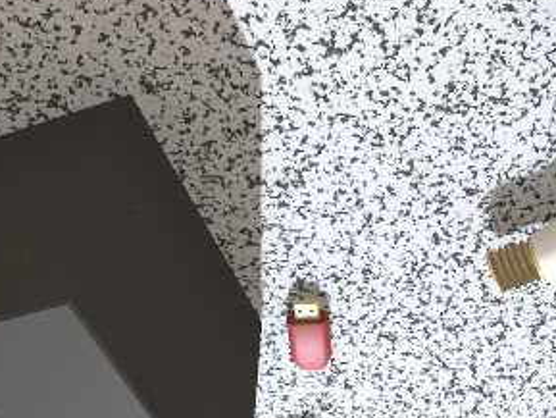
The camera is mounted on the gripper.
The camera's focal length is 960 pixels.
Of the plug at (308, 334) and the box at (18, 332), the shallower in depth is the box.
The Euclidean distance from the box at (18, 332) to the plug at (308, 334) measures 12 cm.
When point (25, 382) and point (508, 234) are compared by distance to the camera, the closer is point (25, 382).
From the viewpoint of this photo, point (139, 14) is 25 cm away.
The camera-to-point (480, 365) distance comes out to 33 cm.
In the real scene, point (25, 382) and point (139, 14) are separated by 10 cm, point to point.
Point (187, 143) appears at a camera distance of 28 cm.
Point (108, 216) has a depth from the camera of 23 cm.
